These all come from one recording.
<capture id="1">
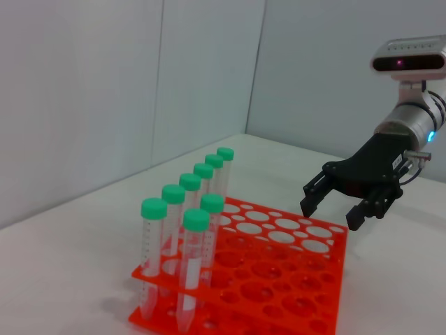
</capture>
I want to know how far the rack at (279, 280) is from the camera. It's roughly 15.5 in from the lens.
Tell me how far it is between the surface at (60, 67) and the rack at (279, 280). I'd say 13.8 in.
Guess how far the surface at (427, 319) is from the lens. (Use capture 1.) I'd say 17.7 in.
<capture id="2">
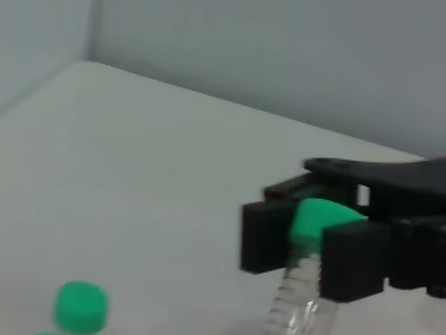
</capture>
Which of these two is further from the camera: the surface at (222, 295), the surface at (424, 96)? the surface at (424, 96)
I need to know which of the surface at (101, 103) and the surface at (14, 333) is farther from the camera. The more distant is the surface at (101, 103).
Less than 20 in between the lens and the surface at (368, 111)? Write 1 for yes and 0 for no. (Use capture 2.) 0
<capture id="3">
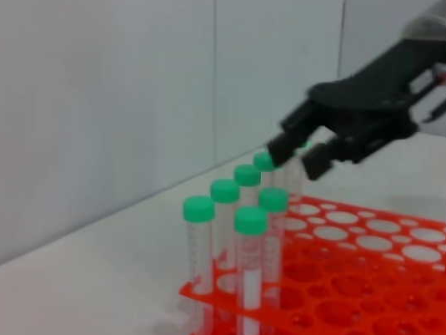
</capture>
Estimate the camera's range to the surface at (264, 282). It's about 14.5 in away.
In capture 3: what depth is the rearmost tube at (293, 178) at About 18.6 in.
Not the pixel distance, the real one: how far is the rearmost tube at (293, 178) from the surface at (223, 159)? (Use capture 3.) 11.2 in
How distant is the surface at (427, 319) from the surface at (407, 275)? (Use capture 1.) Estimated: 3.3 in.
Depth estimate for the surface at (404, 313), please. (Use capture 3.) The surface at (404, 313) sits about 13.6 in away.
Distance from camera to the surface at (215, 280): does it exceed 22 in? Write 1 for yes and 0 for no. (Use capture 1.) 0
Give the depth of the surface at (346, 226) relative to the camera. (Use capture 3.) Around 18.2 in.
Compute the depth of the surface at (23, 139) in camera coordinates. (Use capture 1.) 19.3 in or so.
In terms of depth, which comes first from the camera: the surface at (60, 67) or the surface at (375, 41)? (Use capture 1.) The surface at (60, 67) is nearer the lens.
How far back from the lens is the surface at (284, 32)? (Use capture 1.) The depth is 37.8 in.
